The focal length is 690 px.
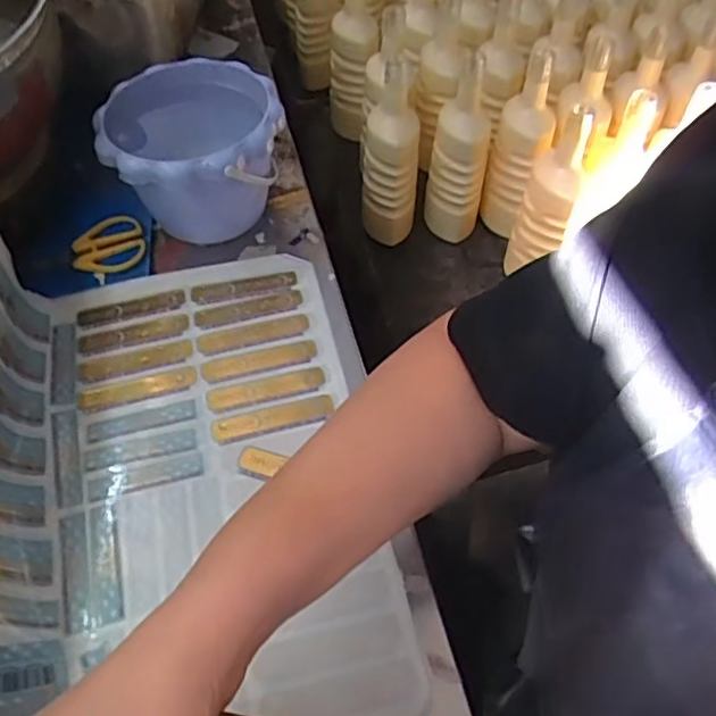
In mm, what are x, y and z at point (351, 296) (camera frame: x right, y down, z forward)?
(-9, -86, 952)

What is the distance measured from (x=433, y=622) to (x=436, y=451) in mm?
148

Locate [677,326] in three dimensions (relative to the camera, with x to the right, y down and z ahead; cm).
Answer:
(12.5, -1.2, 26.7)

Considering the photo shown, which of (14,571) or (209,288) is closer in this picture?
(14,571)

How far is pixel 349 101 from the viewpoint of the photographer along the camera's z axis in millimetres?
1075

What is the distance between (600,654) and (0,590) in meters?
0.354

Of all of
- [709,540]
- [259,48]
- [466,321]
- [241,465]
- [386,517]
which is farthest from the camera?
[259,48]

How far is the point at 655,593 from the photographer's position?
0.889ft

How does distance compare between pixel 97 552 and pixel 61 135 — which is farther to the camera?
pixel 61 135

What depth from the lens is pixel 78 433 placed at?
52.6 centimetres

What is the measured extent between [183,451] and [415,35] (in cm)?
77.3

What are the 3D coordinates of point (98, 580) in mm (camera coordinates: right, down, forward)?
(-173, 148, 458)

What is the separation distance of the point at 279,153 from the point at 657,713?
23.50 inches

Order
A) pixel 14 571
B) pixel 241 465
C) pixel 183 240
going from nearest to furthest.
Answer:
1. pixel 14 571
2. pixel 241 465
3. pixel 183 240

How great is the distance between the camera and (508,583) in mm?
418

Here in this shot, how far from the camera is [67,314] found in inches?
23.54

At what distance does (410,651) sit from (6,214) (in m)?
0.487

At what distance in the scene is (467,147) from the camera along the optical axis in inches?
33.90

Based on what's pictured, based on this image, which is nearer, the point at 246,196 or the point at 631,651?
the point at 631,651

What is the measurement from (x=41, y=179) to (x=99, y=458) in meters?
0.311

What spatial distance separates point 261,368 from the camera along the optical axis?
1.817 ft

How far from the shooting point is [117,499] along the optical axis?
49.2cm

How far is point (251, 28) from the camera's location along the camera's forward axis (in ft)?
2.802
